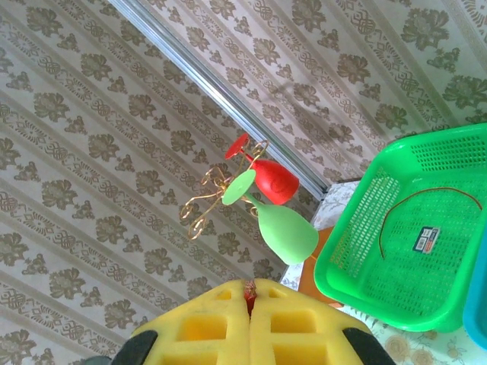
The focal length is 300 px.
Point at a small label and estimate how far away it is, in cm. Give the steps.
Location: (428, 236)
Edges: (421, 252), (432, 227)
Span in pixels = √((432 - 421)² + (252 - 227)²) = 27 px
Physical span ≈ 5.3 cm
Depth = focal length · physical span / span in pixels = 300 · 5.3 / 27 = 58.9 cm
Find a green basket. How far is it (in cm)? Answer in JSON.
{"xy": [412, 289], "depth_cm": 50.8}
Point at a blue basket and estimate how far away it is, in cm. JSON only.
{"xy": [475, 307], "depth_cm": 33.2}
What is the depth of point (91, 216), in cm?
67.2
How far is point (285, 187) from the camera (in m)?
0.678
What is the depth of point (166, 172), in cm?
76.4
